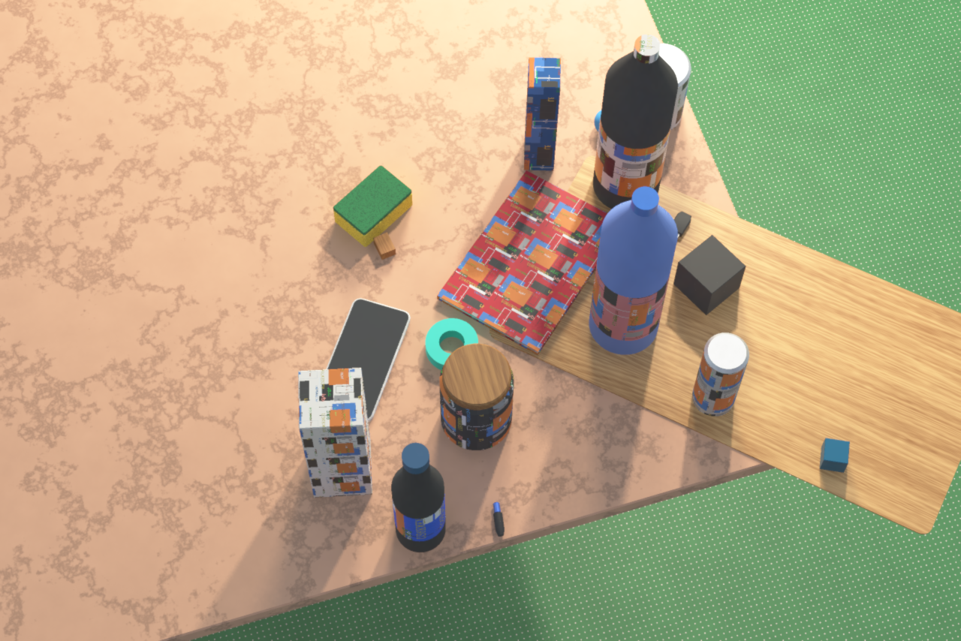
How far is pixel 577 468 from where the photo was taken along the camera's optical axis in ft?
7.06

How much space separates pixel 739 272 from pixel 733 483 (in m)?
0.97

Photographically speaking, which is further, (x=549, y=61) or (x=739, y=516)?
(x=739, y=516)

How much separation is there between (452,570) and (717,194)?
0.99 metres

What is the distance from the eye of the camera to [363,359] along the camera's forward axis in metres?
2.21

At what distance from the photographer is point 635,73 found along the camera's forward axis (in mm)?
2073

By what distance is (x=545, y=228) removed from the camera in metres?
2.29

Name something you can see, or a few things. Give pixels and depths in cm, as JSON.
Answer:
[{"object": "sponge", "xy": [372, 206], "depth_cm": 227.1}, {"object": "jar", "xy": [476, 396], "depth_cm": 204.7}]

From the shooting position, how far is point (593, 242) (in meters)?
2.28

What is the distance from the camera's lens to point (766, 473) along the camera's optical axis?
311.6 centimetres

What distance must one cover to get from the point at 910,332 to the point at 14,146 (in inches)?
46.99

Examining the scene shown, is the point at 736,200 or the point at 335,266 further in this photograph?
the point at 736,200

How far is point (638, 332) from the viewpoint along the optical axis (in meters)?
2.16

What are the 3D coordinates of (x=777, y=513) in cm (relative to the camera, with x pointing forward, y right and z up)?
(308.3, 51.8, -33.6)

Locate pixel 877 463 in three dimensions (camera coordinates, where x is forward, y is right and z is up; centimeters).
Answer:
(215.3, 48.3, -17.4)

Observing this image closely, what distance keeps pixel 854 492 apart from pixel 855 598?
0.94 metres

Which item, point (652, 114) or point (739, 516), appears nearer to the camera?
point (652, 114)

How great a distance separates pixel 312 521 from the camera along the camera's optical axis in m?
2.12
